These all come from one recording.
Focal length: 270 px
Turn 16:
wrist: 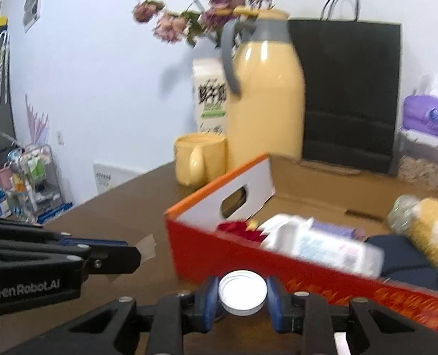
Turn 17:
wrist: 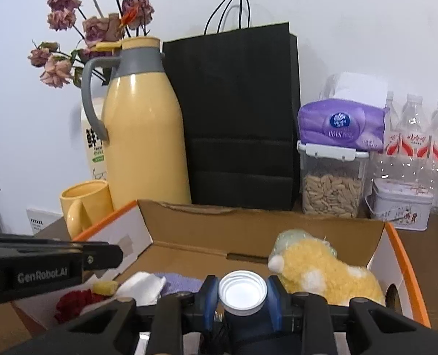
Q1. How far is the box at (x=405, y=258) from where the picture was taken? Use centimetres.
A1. about 18.2 cm

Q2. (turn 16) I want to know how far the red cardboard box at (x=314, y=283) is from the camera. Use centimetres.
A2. about 16.6 cm

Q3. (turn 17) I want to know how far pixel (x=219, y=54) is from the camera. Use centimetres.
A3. about 44.3 cm

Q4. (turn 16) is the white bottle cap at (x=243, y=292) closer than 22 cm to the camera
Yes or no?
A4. yes

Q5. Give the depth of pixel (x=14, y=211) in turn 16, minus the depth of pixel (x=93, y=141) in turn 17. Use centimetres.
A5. 118.8 cm

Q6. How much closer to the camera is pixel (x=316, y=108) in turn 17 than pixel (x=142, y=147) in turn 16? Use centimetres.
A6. 61.3 cm

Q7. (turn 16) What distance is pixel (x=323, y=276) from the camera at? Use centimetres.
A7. about 15.9 cm

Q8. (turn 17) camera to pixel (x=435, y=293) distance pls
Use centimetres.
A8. about 21.4 cm

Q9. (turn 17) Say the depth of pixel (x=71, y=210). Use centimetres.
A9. about 36.9 cm

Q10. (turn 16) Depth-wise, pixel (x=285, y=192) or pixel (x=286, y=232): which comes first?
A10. pixel (x=286, y=232)

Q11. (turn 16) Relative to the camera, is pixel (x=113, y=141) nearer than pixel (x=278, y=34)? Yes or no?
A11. no

